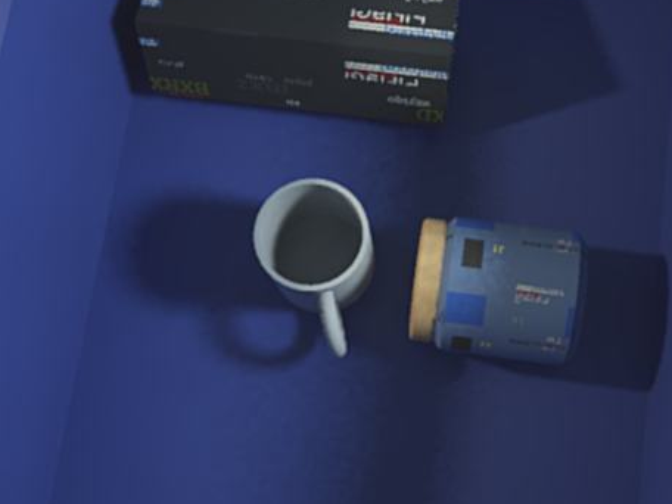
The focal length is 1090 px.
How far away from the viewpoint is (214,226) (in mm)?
749

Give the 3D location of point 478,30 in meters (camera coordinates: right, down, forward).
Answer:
(0.101, -0.157, 0.764)

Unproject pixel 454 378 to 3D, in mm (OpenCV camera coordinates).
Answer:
(78, 82, 714)

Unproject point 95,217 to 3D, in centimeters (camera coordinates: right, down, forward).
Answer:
(-16.1, -2.3, 72.9)

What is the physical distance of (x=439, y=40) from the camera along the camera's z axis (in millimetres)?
674

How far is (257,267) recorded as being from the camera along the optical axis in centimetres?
74.0

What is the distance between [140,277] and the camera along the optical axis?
0.745 metres

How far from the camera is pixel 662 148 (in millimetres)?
736

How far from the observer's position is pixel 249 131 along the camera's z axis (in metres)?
0.761

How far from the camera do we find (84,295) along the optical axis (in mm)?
730

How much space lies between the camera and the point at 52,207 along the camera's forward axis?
651 millimetres

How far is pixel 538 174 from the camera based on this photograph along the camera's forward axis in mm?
738
